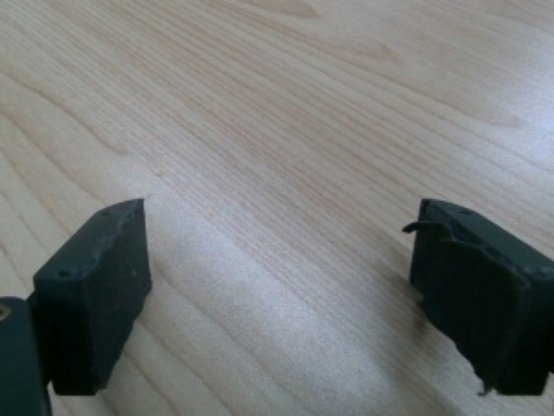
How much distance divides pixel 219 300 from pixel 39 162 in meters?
0.07

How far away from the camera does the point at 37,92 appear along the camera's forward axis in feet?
0.43

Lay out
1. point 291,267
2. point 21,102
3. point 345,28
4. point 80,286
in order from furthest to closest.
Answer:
1. point 345,28
2. point 21,102
3. point 291,267
4. point 80,286

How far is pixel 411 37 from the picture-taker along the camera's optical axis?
0.511ft

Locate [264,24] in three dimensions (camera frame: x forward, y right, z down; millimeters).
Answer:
(155, -5, -72)

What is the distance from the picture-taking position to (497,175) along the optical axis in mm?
127

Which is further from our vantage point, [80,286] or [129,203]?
[129,203]

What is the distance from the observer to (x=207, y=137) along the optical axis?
127mm

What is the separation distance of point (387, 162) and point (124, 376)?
9.5 cm

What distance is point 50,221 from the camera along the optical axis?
11.0cm

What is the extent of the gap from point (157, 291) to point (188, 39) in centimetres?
9.8

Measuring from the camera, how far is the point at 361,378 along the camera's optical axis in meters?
0.10

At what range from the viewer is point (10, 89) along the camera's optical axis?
13.2 cm

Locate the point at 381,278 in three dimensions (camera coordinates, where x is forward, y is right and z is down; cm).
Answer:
(10.8, 2.8, 1.9)

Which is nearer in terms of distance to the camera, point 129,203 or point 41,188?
point 129,203

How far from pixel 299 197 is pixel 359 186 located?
0.02m

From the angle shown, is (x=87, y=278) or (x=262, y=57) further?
(x=262, y=57)

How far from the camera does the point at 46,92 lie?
13.2 centimetres

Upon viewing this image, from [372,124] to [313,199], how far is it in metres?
0.04

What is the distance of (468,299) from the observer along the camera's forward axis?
0.08 m

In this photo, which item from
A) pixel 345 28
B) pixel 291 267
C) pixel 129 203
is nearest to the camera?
pixel 129 203

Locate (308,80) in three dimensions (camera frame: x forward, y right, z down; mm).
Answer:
(142, 11, -45)

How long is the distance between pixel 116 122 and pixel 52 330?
8.4cm
